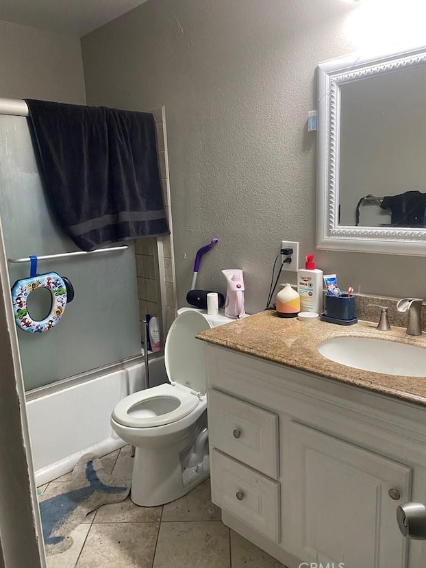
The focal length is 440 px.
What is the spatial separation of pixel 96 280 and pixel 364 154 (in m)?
1.39

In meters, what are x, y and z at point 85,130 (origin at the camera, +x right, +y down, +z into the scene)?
(-0.60, -0.72, 2.08)

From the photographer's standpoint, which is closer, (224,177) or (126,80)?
(224,177)

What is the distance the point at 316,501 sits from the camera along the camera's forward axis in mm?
1331

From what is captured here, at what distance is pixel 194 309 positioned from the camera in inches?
85.4

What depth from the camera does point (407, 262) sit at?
1.52 metres

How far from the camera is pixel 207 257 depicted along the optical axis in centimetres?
225

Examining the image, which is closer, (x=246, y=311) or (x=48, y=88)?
(x=246, y=311)

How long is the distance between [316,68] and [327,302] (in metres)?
0.88

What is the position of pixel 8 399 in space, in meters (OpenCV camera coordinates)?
(-0.21, 0.12, 0.45)

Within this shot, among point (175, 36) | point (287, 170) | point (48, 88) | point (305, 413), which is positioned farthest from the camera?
point (48, 88)

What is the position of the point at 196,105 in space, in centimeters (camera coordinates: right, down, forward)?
(-8, -86, 214)

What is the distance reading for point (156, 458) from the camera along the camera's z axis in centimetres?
188

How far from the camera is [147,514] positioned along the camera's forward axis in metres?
1.83

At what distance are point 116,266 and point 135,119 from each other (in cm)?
76

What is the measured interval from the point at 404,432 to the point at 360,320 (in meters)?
0.61

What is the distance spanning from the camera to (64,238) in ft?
6.83

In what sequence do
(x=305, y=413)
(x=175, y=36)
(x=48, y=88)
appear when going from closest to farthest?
(x=305, y=413), (x=175, y=36), (x=48, y=88)

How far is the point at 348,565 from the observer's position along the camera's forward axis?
128 cm

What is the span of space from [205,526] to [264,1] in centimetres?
212

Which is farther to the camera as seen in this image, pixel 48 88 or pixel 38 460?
pixel 48 88

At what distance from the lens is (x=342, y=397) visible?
1.21 m

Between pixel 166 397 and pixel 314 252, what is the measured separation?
3.09 ft
